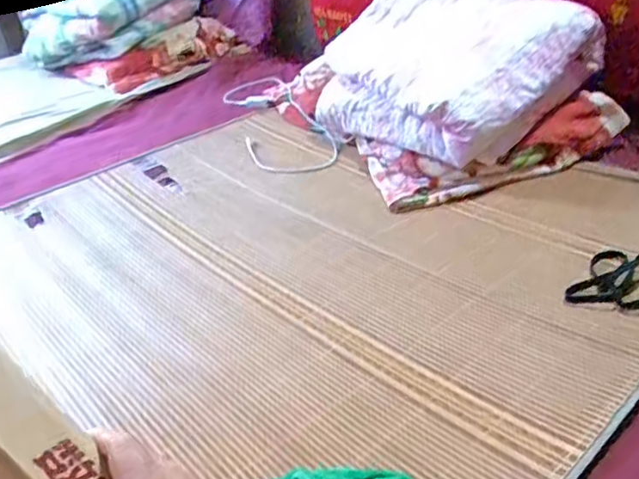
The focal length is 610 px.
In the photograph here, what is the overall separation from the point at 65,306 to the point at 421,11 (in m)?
0.79

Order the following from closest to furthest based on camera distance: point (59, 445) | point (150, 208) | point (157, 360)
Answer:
point (59, 445) → point (157, 360) → point (150, 208)

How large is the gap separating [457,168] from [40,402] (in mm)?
754

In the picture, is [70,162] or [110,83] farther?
[110,83]

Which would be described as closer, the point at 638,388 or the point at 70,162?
the point at 638,388

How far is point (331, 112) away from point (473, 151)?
0.31 m

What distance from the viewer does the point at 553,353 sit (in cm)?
60.3

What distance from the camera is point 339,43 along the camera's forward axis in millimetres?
1265

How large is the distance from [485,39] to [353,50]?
29.9cm

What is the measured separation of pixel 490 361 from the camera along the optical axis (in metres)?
0.62

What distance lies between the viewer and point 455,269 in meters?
0.78

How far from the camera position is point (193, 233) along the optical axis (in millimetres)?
980

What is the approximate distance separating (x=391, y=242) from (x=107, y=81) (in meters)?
1.09

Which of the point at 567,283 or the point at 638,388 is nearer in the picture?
the point at 638,388

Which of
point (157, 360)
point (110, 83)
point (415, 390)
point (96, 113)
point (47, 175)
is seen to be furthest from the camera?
point (110, 83)

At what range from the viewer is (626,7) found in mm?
1004

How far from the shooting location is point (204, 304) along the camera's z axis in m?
0.80

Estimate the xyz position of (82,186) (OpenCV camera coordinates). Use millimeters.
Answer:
(-421, -94, 1118)

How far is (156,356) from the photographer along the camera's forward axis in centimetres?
71.9

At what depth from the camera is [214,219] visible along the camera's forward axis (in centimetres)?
101.1

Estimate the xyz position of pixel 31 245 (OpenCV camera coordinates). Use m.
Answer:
(-0.443, 0.010, 0.971)

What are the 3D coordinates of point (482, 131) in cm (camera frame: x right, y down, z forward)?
(25.1, -16.7, 93.2)

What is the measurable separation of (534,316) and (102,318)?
0.53 metres
